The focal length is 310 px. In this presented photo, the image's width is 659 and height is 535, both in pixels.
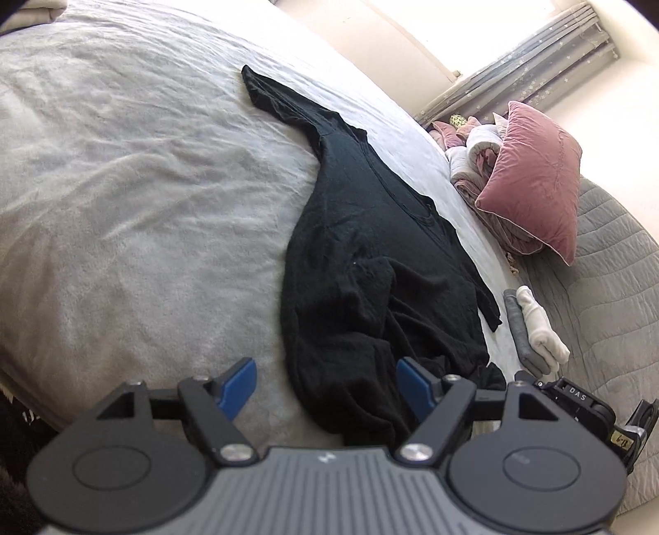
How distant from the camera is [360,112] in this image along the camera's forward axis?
68.0 cm

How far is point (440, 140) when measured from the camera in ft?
6.123

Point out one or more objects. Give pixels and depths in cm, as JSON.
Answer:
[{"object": "dusky pink pillow", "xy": [535, 181], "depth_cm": 81.6}]

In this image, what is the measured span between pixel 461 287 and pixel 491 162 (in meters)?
0.802

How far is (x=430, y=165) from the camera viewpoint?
91.7cm

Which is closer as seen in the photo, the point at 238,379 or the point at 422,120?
the point at 238,379

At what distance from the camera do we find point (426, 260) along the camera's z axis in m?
0.418

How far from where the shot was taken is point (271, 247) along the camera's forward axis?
0.717ft

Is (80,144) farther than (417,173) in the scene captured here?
No

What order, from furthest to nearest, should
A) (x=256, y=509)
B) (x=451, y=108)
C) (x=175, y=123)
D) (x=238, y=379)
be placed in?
(x=451, y=108), (x=175, y=123), (x=238, y=379), (x=256, y=509)

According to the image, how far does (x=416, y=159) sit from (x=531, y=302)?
0.504 meters

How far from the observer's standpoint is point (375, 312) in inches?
9.27

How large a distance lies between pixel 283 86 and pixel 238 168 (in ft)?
0.873

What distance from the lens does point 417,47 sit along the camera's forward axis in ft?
6.116

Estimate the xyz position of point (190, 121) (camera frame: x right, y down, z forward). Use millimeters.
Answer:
(-123, -152, 227)

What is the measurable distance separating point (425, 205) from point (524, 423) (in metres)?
0.564

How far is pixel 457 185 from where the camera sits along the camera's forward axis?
1.035 meters

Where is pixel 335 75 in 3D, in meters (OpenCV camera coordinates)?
(0.026, -0.641, 0.760)
